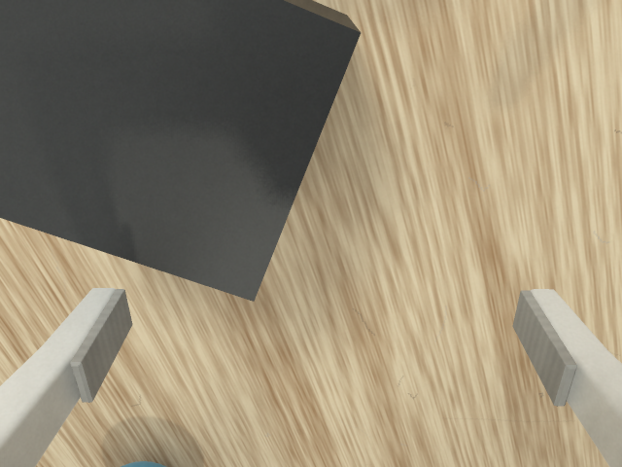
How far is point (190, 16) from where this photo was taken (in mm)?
85

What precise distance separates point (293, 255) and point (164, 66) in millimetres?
92

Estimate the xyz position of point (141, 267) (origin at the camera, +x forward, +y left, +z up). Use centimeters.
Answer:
(17.4, 5.8, -1.2)

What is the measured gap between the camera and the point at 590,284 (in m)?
0.173

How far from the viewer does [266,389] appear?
0.197 meters

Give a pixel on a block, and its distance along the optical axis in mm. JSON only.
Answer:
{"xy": [166, 125], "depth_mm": 93}

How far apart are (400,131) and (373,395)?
104 mm

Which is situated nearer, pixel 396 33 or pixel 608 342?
pixel 396 33

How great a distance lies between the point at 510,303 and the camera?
0.177m

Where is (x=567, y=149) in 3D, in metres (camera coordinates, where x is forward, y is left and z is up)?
(0.153, -0.077, 0.025)

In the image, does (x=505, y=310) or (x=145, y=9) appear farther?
(x=505, y=310)

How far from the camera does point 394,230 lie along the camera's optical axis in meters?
0.166

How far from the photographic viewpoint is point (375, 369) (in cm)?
19.1

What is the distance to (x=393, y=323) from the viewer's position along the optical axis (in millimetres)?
182

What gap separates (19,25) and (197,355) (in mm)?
132

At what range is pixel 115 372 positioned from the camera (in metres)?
0.195

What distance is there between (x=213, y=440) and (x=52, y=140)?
0.154 m

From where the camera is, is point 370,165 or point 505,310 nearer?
point 370,165
